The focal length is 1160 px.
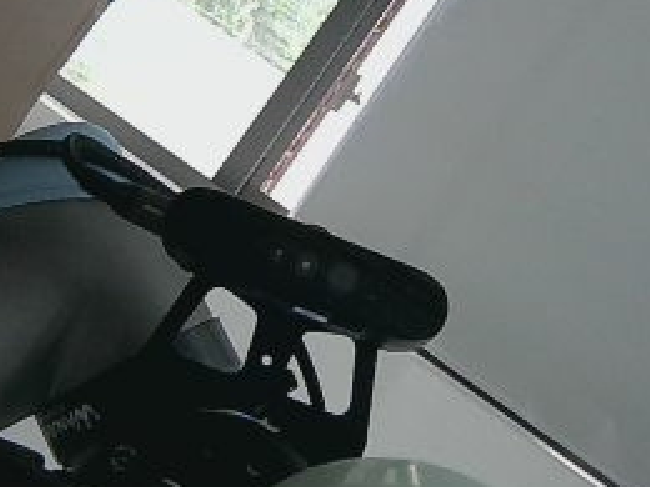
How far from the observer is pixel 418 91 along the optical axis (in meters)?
2.336

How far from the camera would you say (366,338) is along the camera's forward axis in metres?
0.342

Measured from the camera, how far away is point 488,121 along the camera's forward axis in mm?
2327

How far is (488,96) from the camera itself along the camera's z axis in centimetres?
232.8

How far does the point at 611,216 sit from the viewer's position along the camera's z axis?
2.308 metres

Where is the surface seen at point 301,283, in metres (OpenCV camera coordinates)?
(-0.007, 0.012, 0.337)

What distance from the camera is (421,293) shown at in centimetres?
33.5

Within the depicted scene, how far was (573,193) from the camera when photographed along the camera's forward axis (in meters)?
2.313

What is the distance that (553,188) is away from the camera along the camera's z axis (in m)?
2.316

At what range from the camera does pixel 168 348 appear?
0.357m

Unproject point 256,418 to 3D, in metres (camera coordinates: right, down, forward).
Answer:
(-0.021, 0.053, 0.355)
